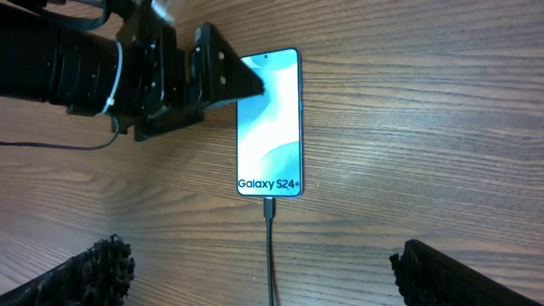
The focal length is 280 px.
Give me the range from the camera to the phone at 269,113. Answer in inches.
About 11.9 in from the camera.
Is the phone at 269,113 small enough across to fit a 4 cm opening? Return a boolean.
False
